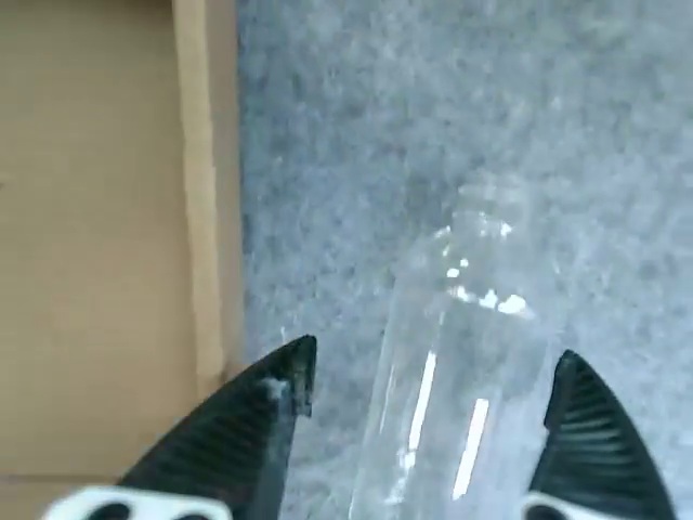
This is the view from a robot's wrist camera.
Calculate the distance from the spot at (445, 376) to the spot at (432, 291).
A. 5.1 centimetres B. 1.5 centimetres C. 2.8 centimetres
C
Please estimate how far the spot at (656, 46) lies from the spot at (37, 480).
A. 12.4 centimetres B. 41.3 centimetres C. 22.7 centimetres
C
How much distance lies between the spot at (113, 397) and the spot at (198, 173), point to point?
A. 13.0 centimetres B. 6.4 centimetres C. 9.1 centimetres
C
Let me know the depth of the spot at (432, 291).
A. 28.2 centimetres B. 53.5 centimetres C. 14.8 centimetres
C
